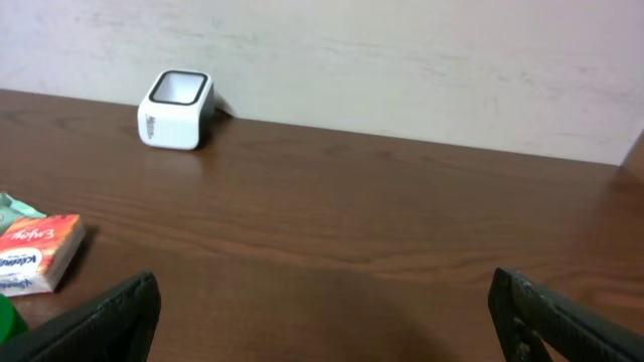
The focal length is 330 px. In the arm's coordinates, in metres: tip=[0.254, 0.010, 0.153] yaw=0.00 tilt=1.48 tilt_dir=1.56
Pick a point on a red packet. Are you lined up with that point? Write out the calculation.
Red packet: pixel (41, 240)
Going straight down, the gripper lands: below the image
Error right in the image ≈ -0.223 m
Error up in the image ≈ 0.141 m
Image right, in the arm's axes = (cos(yaw), sin(yaw)) = (cos(0.00), sin(0.00)) = (1.000, 0.000)
Image up, in the arm's axes = (-sin(yaw), cos(yaw)) = (0.000, 1.000)
Move = error right × image right + error up × image up = -0.223 × (1.000, 0.000) + 0.141 × (0.000, 1.000) = (-0.223, 0.141) m
Target = tip + move = (0.254, 0.010) + (-0.223, 0.141) = (0.031, 0.151) m
Distance to move = √((-0.223)² + 0.141²) = 0.264 m
Lined up (within 0.02 m)? 0.264 ≥ 0.02, so no
